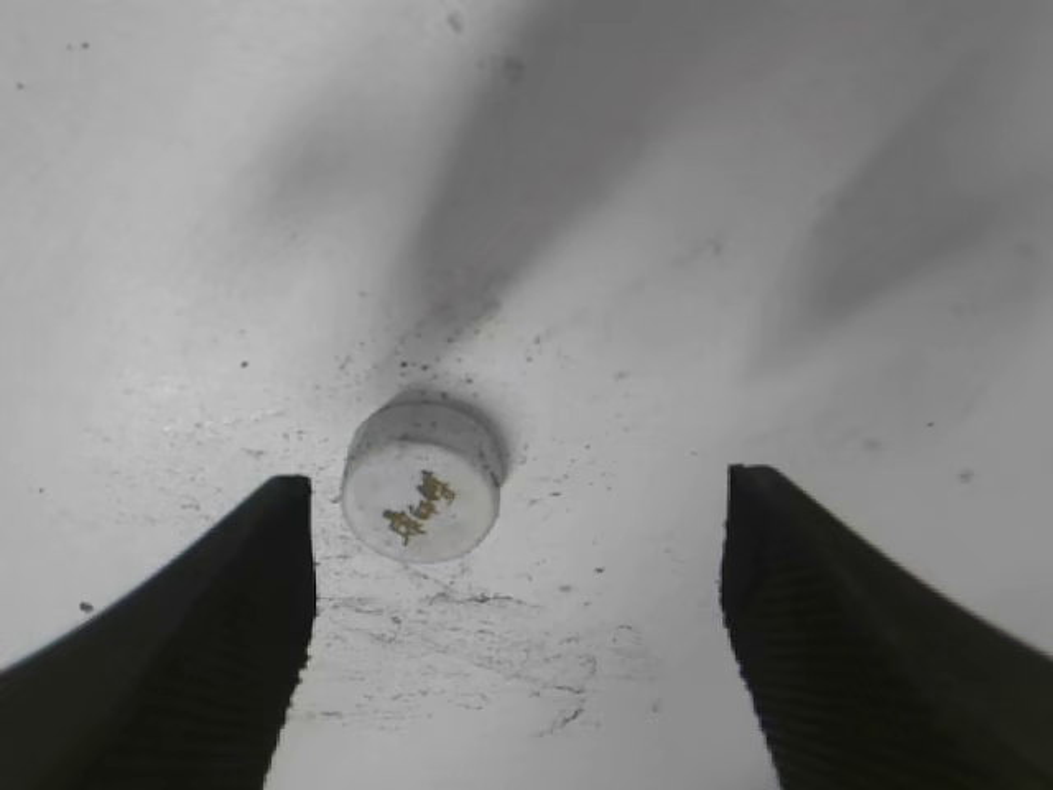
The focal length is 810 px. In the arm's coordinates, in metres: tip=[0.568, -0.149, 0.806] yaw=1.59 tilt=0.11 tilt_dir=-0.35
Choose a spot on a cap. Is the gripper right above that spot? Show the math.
Cap: at (423, 481)
Where the gripper would land: (526, 415)
Error right in the picture ≈ -0.017 m
Error up in the picture ≈ -0.006 m
Picture right, in the arm's axes = (cos(yaw), sin(yaw)) = (cos(1.59), sin(1.59)) = (-0.019, 1.000)
Picture up, in the arm's axes = (-sin(yaw), cos(yaw)) = (-1.000, -0.019)
Move = error right × picture right + error up × picture up = -0.017 × (-0.019, 1.000) + (-0.006) × (-1.000, -0.019) = (0.006, -0.017) m
Target = tip + move = (0.568, -0.149) + (0.006, -0.017) = (0.574, -0.166) m
Length of the move = √(0.006² + (-0.017)²) = 0.018 m
Lined up (within 0.02 m)? 0.018 < 0.02, so yes
